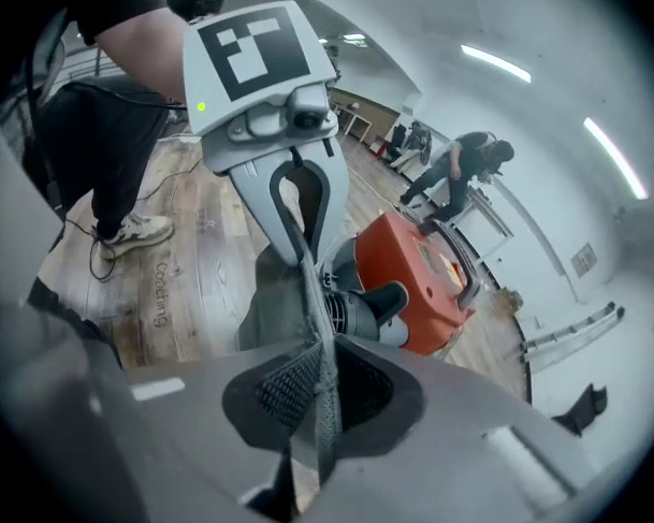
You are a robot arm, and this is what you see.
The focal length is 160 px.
How far is it from the point at x=364, y=195 over to the point at x=378, y=278?
1) 14.9 inches
2) 98.1 inches
3) 52.4 inches
4) 28.0 inches

3

What's the distance from my viewpoint to the point at x=323, y=327?
1) 4.5 inches
2) 2.2 inches
3) 9.0 inches

1

Which is farther from the spot the photo was taken from, the point at x=364, y=195 or the point at x=378, y=278?
1) the point at x=378, y=278
2) the point at x=364, y=195

2

whats closer to the camera the point at x=429, y=242 or the point at x=468, y=235
1) the point at x=429, y=242
2) the point at x=468, y=235

1

Work out how far the point at x=378, y=209 is from the camera's viewpoint.
1) 6.7 inches
2) 26.1 inches
3) 51.6 inches
4) 13.2 inches

3

depth of the point at x=300, y=128
1) 14.3 inches
2) 3.8 inches
3) 7.4 inches

2

Give the 3D distance separating the point at x=300, y=128 and the point at x=429, y=242.
1) 22.9 inches
2) 10.8 inches
3) 5.0 inches

2

